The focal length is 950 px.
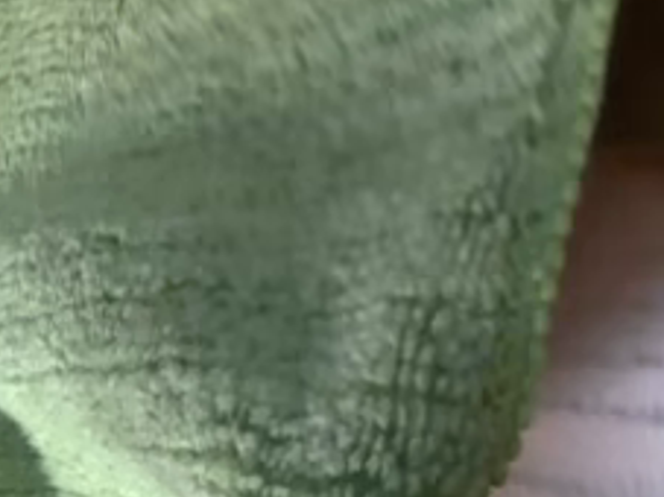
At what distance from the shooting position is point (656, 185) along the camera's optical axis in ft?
0.460

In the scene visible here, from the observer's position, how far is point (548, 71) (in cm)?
12.3

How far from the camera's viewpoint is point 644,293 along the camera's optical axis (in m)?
0.146

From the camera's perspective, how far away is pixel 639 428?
0.153 meters

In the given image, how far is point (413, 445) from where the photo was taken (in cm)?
9.2

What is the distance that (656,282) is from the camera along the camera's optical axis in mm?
144

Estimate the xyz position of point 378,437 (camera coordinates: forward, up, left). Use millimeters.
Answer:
(93, -19, -5)

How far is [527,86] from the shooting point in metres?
0.123

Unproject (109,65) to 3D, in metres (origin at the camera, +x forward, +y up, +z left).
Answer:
(0.175, 0.033, 0.041)

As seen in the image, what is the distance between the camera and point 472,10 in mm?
130

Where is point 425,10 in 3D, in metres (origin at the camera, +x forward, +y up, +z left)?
(0.134, 0.033, -0.013)

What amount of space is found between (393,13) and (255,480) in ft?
0.234

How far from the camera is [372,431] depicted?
9.4 centimetres

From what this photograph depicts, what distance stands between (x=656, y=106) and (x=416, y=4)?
0.037 metres
